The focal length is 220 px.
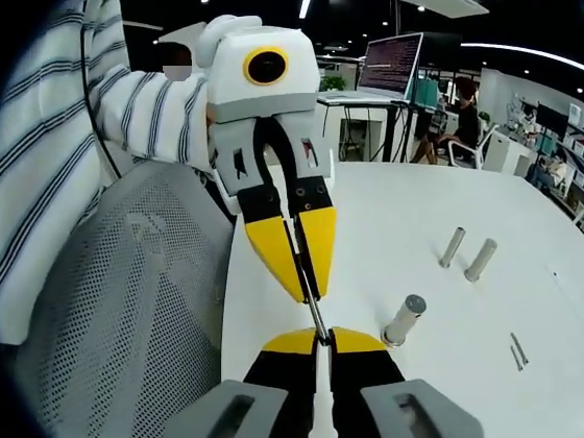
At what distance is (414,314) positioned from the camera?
0.455 ft

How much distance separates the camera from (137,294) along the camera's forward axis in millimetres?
171

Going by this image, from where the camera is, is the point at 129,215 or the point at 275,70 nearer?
the point at 275,70

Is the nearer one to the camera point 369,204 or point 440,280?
point 440,280

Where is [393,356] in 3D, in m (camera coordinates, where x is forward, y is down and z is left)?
(0.164, 0.131, -0.095)

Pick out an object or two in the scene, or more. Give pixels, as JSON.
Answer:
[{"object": "thin metal pin", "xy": [315, 308]}]

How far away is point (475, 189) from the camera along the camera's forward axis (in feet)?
1.469

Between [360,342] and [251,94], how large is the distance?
0.151 metres

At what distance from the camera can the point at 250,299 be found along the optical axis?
0.232m

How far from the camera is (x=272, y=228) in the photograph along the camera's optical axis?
11.5 centimetres

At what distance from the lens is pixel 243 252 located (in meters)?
0.295

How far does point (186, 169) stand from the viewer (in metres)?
0.294

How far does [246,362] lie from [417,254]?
0.258 meters

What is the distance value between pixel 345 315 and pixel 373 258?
98mm

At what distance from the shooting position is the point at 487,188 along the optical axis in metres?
0.460

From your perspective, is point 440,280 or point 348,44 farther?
point 348,44

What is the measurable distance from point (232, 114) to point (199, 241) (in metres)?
0.198

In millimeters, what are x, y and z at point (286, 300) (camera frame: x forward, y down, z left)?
(229, 89, 7)
